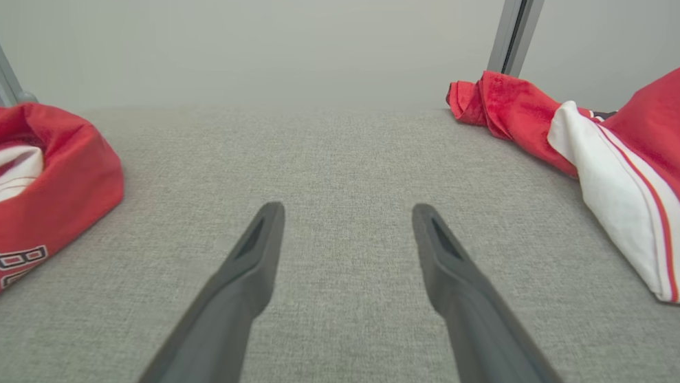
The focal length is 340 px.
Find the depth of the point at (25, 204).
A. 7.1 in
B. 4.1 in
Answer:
A
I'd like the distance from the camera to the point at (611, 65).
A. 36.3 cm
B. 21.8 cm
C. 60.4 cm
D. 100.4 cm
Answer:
C
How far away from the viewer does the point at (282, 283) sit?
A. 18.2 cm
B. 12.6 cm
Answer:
A
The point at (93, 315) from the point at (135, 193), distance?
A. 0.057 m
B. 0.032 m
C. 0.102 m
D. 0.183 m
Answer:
C
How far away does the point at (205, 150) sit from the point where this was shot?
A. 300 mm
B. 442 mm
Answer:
A
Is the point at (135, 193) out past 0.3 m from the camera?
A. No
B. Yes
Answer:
A
